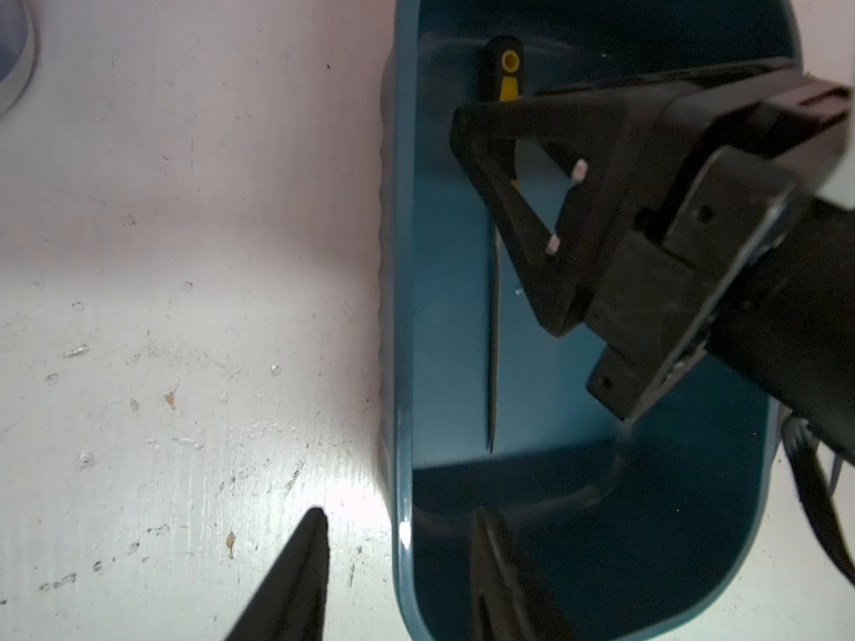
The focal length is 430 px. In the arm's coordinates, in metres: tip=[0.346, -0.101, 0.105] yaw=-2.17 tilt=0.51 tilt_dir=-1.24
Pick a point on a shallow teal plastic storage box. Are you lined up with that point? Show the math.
Shallow teal plastic storage box: pixel (631, 514)
Spot straight below the gripper: (330, 406)
Offset right in the picture ≈ 0.136 m
Offset up in the picture ≈ -0.054 m
Picture right, in the arm's axes = (cos(yaw), sin(yaw)) = (cos(-2.17), sin(-2.17)) = (-0.564, -0.826)
Picture up, in the arm's axes = (-sin(yaw), cos(yaw)) = (0.826, -0.564)
Move = offset right × picture right + offset up × picture up = 0.136 × (-0.564, -0.826) + (-0.054) × (0.826, -0.564) = (-0.121, -0.082) m
Target = tip + move = (0.346, -0.101) + (-0.121, -0.082) = (0.225, -0.183) m
Distance to move = √((-0.121)² + (-0.082)²) = 0.146 m
Lined up (within 0.02 m)? 0.146 ≥ 0.02, so no
